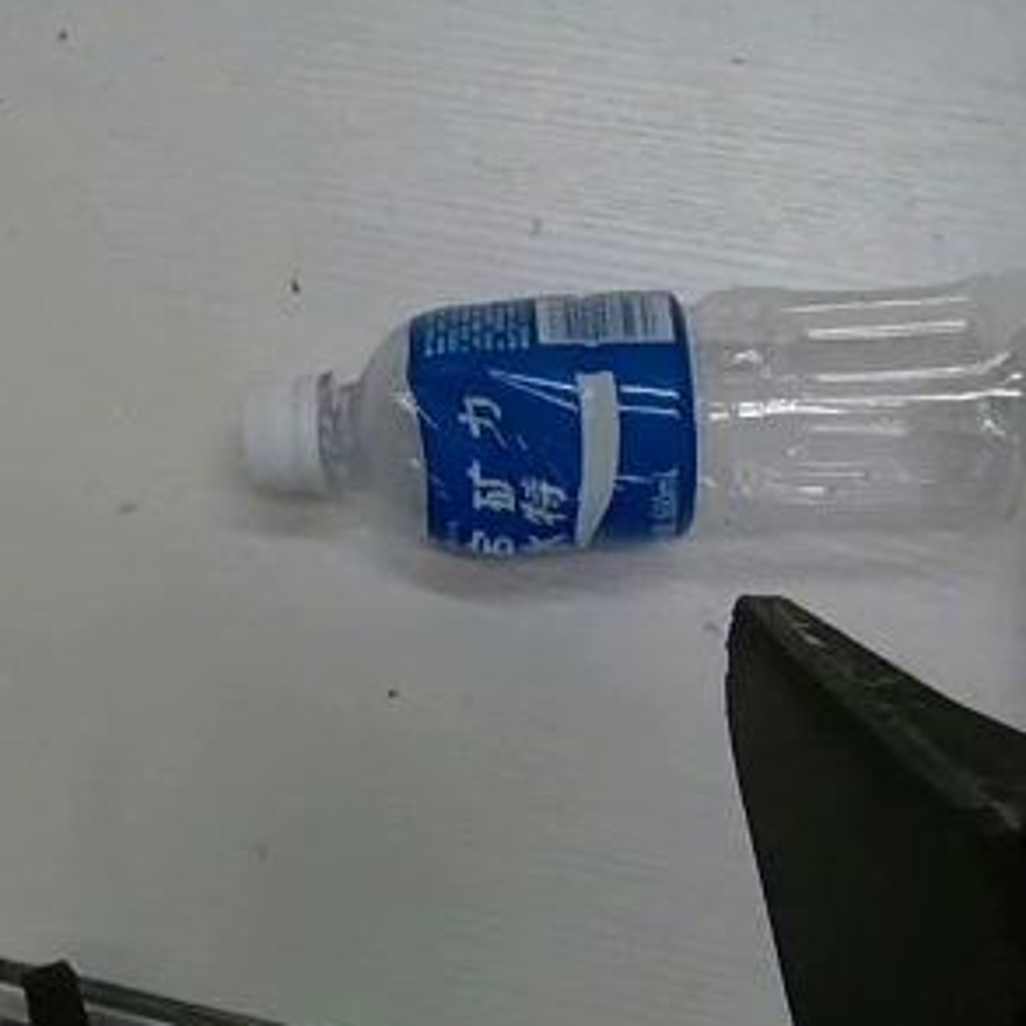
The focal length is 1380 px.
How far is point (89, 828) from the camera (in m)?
0.396
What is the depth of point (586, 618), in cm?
38.7
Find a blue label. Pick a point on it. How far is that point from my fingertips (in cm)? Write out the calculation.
Where the fingertips would meet: at (340, 626), depth ≈ 14.9 cm
Blue label: at (562, 397), depth ≈ 33.0 cm
Forward = object depth − fingertip depth = 33.0 − 14.9 = 18.1 cm
Right of the fingertips ≈ 4.6 cm
Down from the fingertips ≈ -3.5 cm
Distance = √(forward² + right² + down²) = √(18.1² + 4.6² + (-3.5)²) = 19.0 cm
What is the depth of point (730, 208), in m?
0.392
